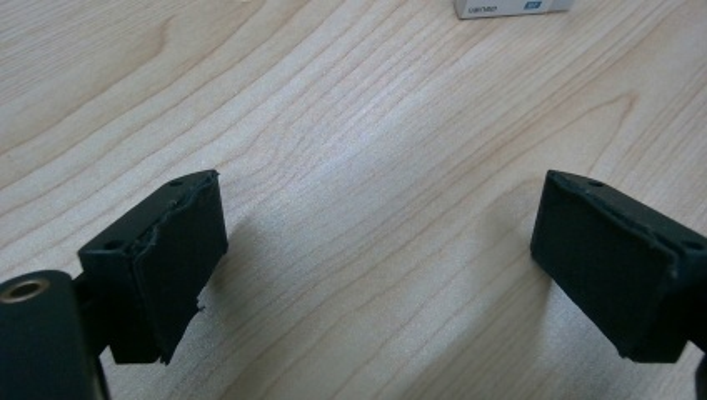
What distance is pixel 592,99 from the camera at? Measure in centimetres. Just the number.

12.0

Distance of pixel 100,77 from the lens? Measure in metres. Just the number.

0.123

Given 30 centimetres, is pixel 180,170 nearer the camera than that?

yes

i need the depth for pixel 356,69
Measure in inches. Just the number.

4.9

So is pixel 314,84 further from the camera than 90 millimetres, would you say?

yes

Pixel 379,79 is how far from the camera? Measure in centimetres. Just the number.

12.3

